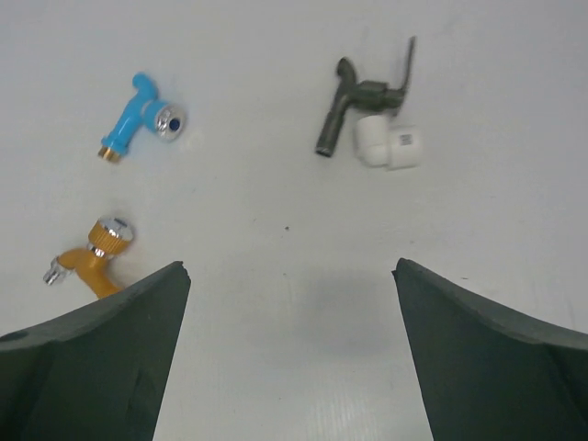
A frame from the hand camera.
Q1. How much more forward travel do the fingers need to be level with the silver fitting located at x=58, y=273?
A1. About 0.129 metres along the axis.

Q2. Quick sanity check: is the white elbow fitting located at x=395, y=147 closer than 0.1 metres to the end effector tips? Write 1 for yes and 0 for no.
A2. 0

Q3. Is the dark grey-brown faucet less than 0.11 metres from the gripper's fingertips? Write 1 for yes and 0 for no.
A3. 0

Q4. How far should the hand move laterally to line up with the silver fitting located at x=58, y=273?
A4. From here, 0.263 metres to the left.

